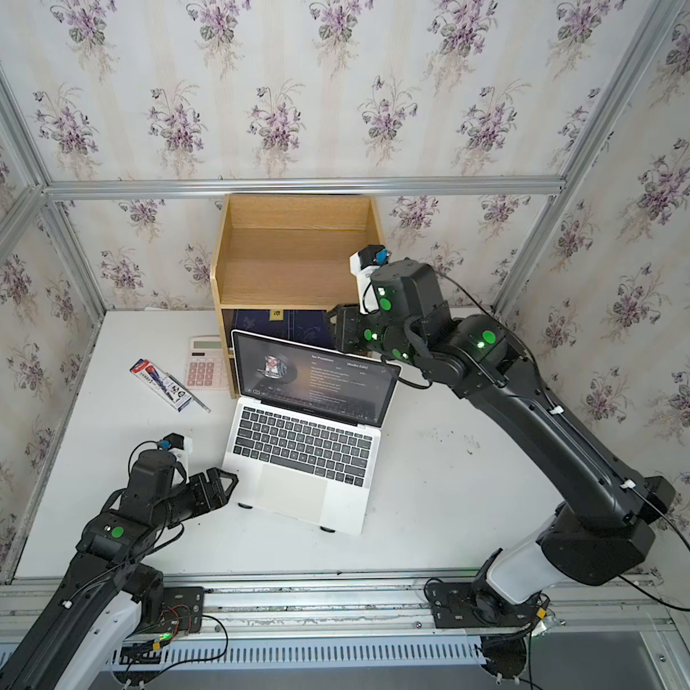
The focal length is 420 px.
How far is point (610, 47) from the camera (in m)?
0.788
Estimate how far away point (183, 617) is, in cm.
73.3
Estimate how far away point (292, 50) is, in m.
0.799
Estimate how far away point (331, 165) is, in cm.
96.6
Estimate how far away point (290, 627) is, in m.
0.735
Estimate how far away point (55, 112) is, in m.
0.857
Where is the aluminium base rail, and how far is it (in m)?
(359, 622), 0.739 m
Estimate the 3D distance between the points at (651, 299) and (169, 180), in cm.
102.5
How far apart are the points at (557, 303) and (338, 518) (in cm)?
74.7
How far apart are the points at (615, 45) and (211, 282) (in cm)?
87.5
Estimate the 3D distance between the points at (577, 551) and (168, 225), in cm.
102.1
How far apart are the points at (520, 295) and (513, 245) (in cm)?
15.6
